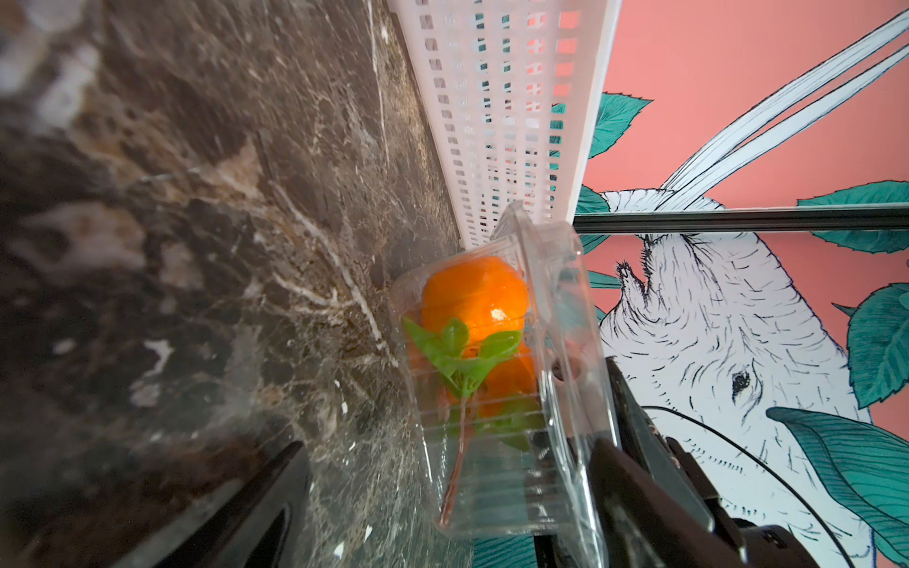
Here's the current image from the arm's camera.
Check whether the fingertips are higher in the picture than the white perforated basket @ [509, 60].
No.

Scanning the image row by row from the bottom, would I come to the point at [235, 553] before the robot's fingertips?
Yes.

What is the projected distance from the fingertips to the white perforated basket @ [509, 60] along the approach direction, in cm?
Estimated 14.2cm.

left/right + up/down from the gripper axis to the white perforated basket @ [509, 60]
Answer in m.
You'd move 0.035m right and 0.108m up.

